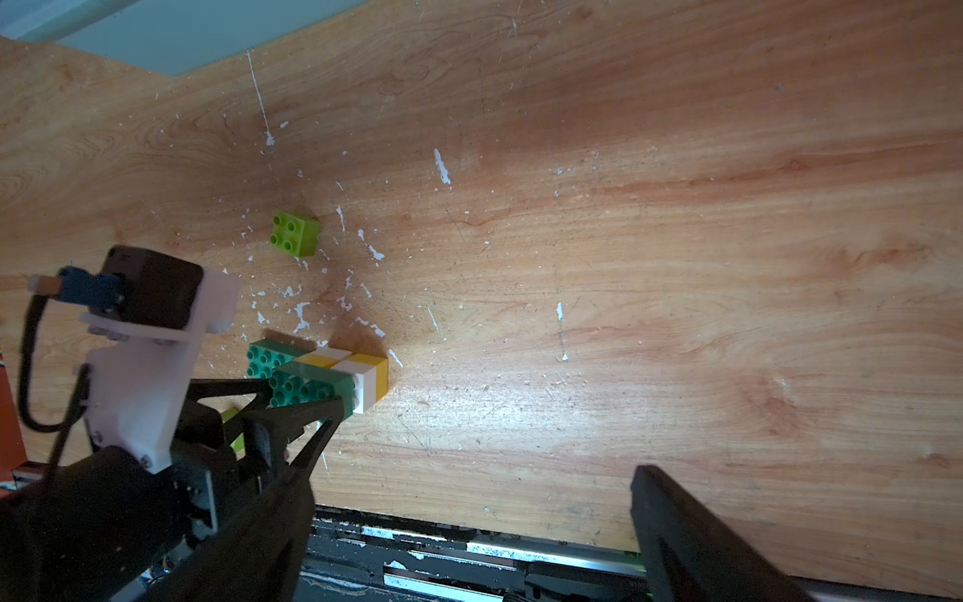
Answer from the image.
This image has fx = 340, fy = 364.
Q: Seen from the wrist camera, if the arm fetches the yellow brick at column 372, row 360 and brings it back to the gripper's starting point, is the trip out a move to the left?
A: yes
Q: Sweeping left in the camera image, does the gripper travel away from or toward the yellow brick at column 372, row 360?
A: toward
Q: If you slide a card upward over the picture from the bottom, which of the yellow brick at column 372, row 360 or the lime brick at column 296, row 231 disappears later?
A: the lime brick
